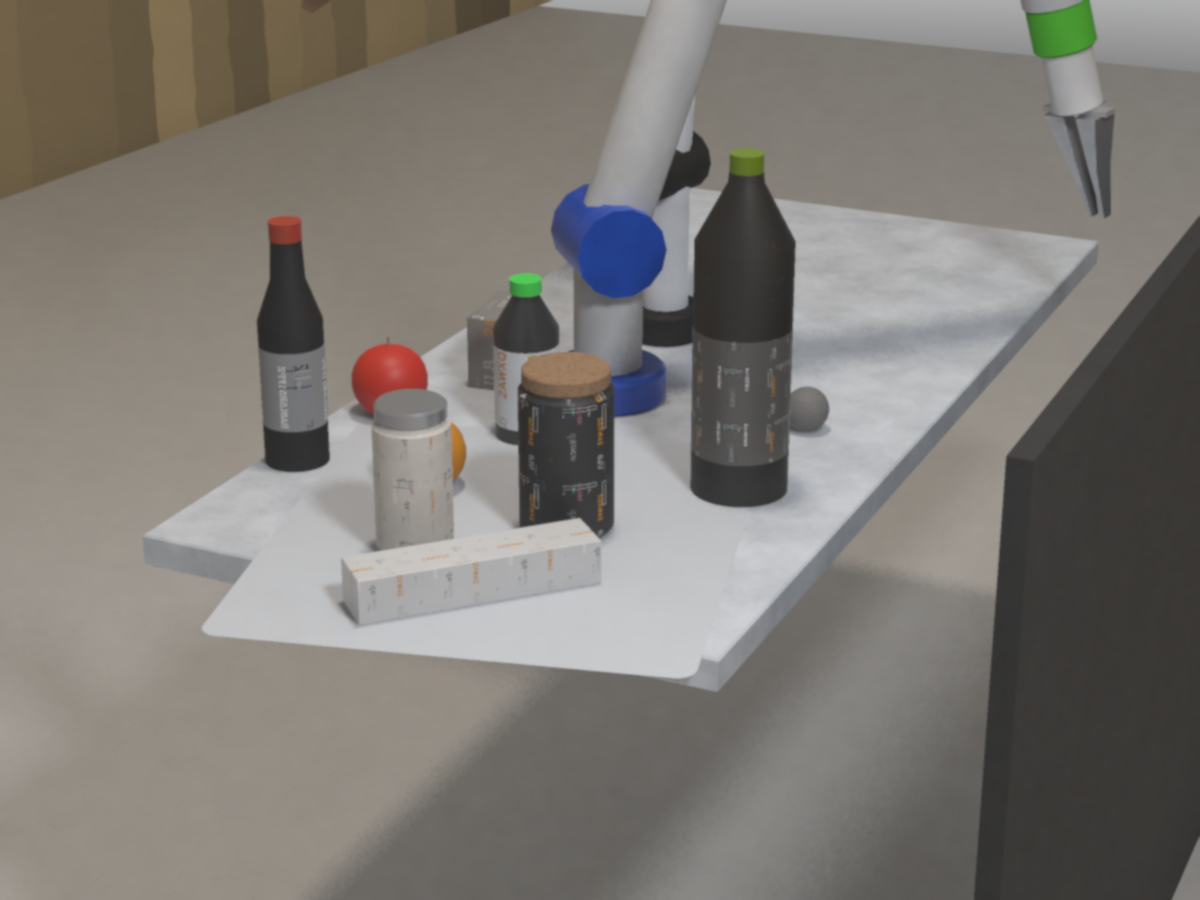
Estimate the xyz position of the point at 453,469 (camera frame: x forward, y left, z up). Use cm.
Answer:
(207.1, 13.0, -1.7)

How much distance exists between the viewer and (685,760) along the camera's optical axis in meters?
2.862

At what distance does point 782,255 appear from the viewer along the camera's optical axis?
1982 mm

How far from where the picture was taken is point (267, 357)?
2.097 meters

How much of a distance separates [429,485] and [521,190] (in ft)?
10.712

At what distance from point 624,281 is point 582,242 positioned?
5.9 centimetres

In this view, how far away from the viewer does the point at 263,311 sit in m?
2.090

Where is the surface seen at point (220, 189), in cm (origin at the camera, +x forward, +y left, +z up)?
(514.6, 83.9, 57.6)

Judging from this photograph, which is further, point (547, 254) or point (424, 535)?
point (547, 254)

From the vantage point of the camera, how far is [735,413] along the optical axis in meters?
2.026

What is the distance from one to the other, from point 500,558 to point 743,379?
0.288 m

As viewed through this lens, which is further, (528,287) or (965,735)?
(965,735)

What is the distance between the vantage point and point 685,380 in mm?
2350

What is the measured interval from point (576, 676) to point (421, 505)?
1163mm

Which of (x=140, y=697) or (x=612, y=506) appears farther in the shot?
(x=140, y=697)

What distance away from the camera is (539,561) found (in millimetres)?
1890

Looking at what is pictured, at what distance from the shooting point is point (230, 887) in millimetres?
2605
